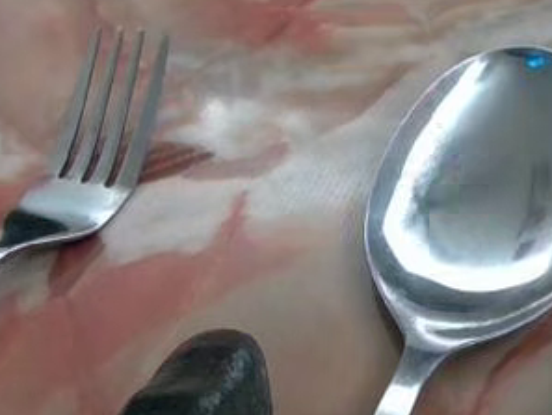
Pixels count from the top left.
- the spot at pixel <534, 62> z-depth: 126 mm
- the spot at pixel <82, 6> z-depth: 222 mm
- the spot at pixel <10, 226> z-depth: 157 mm
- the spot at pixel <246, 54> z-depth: 187 mm
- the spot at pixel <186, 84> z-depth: 183 mm
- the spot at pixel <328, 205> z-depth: 144 mm
